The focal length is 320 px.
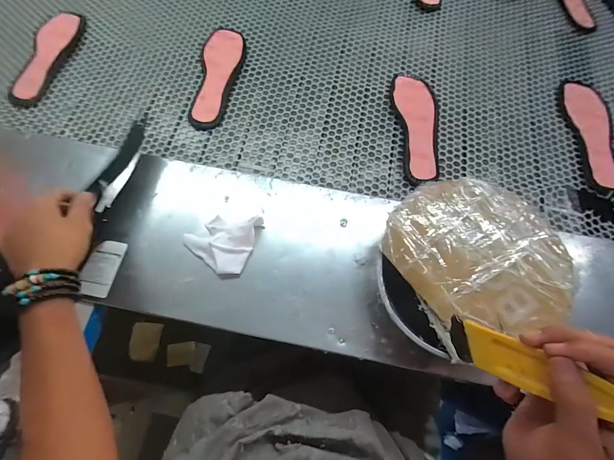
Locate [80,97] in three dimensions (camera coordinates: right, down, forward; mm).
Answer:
(-429, -252, 598)

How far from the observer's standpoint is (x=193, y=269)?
453 millimetres

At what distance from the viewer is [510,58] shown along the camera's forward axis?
65.3 cm

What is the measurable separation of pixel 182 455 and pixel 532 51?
97.5cm

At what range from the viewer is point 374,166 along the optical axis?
1.828 ft

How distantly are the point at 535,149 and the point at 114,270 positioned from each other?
72.8 cm

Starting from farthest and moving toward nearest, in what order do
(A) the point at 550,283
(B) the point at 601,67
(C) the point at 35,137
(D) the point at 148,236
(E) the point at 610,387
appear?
(B) the point at 601,67, (C) the point at 35,137, (D) the point at 148,236, (A) the point at 550,283, (E) the point at 610,387

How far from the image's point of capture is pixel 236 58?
2.057 feet

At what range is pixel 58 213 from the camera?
1.178ft

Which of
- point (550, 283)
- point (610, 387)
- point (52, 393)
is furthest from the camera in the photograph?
point (550, 283)

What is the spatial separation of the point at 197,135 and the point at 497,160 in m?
0.543

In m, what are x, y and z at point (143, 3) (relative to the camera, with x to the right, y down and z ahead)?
(-0.366, -0.509, 0.710)

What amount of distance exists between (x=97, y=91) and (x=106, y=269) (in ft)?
1.239

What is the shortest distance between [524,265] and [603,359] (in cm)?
19.9

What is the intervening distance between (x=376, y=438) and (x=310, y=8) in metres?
0.840

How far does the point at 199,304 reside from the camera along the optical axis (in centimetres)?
43.5

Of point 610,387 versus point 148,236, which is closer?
point 610,387

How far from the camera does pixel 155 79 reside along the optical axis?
0.619 meters

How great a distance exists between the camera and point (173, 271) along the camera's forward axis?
0.452 m

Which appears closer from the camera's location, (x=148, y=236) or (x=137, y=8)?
(x=148, y=236)

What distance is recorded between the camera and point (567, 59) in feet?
2.165

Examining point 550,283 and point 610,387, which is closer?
point 610,387

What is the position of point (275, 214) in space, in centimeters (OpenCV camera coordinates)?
(-4.9, -2.4, 49.0)
